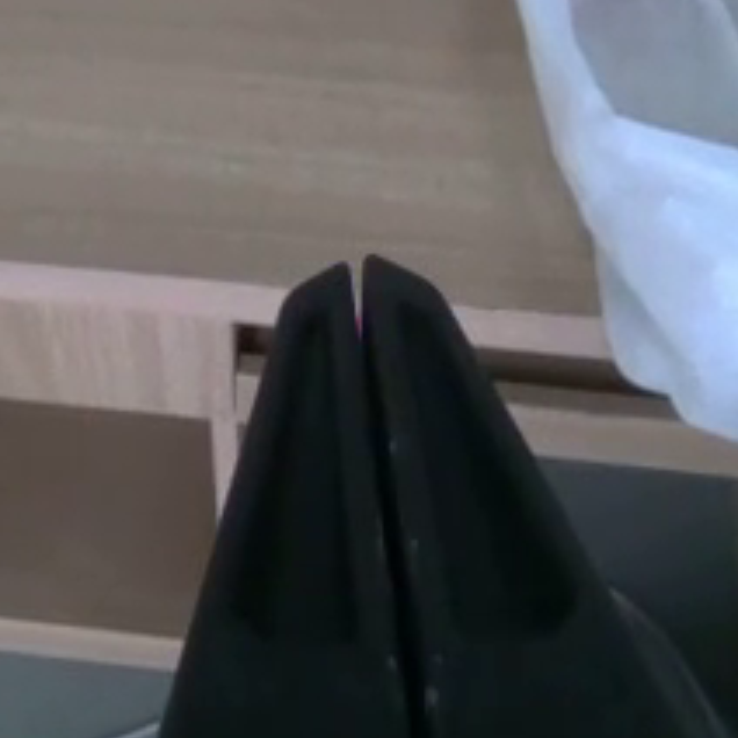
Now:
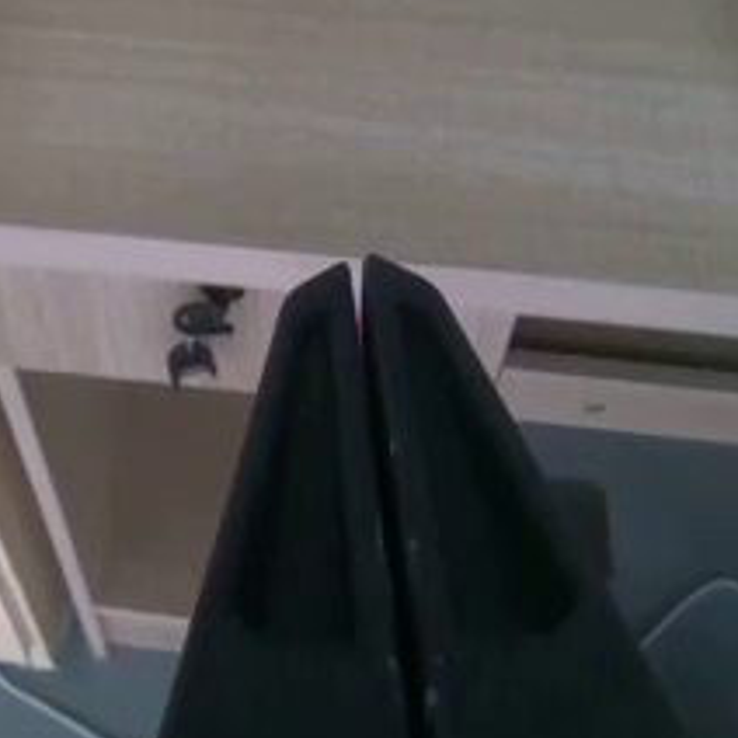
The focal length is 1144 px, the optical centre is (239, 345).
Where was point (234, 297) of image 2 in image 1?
out of view
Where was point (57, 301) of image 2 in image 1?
out of view
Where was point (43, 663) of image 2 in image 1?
out of view
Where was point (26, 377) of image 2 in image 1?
out of view
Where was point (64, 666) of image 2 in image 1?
out of view
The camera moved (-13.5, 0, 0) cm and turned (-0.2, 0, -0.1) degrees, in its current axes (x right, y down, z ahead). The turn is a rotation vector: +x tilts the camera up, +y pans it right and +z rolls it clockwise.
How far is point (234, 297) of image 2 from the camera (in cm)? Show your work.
In image 1: out of view, so can't triangulate
Depth by eye ≈ 53.6 cm
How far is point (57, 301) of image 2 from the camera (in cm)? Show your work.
In image 1: out of view, so can't triangulate
Depth by eye ≈ 56.5 cm
